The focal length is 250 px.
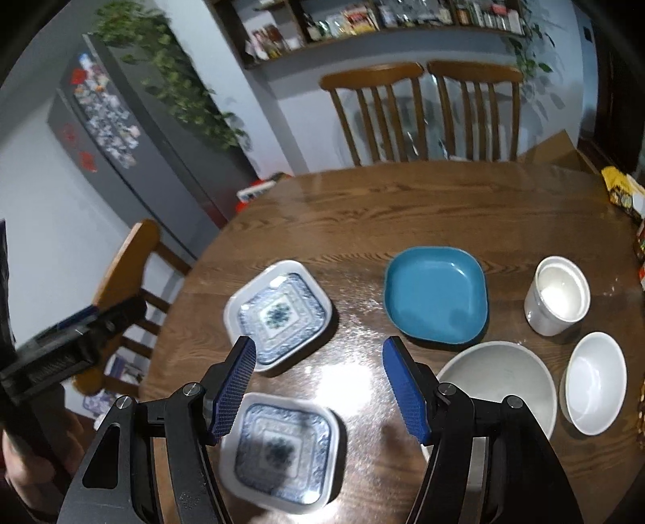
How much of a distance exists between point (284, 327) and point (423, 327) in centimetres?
18.2

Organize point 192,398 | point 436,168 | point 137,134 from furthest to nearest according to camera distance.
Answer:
point 137,134 → point 436,168 → point 192,398

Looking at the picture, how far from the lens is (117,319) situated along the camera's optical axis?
10.6 cm

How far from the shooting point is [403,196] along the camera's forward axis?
413 millimetres

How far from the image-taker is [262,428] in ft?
0.838

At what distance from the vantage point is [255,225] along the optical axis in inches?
20.04

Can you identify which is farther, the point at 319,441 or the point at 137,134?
the point at 137,134

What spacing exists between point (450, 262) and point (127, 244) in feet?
2.093

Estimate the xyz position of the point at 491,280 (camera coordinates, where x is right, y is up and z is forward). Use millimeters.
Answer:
(228, -6, 276)

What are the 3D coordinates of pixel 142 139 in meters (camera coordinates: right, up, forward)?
(-0.743, 0.568, 0.723)

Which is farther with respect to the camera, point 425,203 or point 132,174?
point 132,174

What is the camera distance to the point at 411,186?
1.380ft

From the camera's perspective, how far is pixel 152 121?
711mm

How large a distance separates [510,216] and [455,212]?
0.102 meters

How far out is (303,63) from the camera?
86.8cm

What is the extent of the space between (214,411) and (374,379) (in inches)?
8.87

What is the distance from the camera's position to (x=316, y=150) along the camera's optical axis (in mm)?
1331

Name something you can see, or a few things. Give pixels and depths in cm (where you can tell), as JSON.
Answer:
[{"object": "blue square plate", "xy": [435, 294], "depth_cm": 29.0}, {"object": "white cup", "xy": [558, 294]}, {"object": "small white bowl", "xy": [595, 383]}, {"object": "large grey bowl", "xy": [500, 379], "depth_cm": 19.2}]
